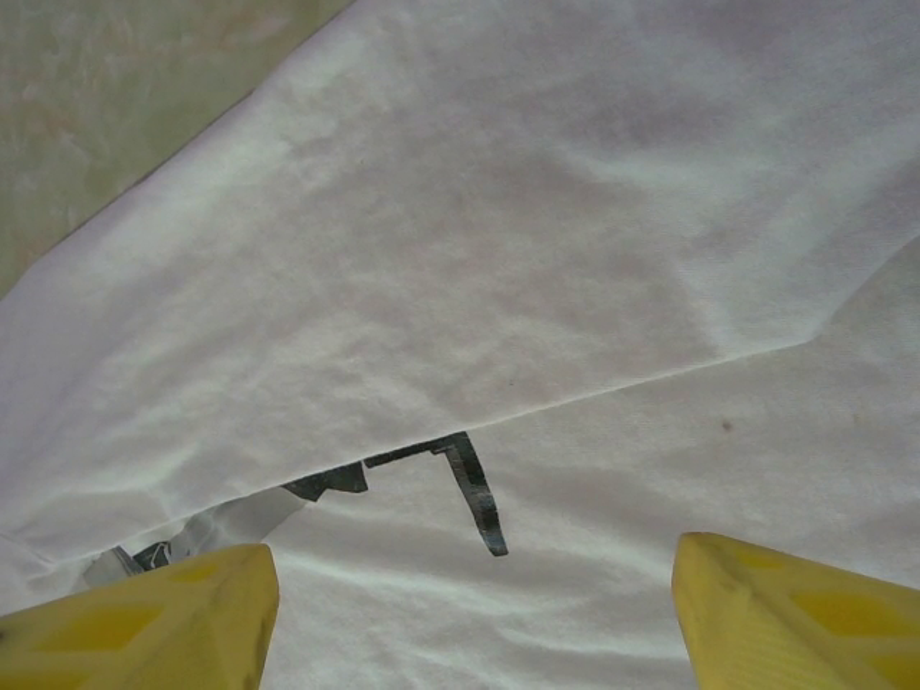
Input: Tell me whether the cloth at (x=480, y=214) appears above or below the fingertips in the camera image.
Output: Above
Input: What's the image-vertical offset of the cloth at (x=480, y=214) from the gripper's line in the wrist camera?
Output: Up 0.036 m
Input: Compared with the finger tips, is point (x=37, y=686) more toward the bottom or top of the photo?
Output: Bottom
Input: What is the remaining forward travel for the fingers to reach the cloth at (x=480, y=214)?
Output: Approximately 0.108 m
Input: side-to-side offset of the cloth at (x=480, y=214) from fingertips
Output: Right 0.003 m
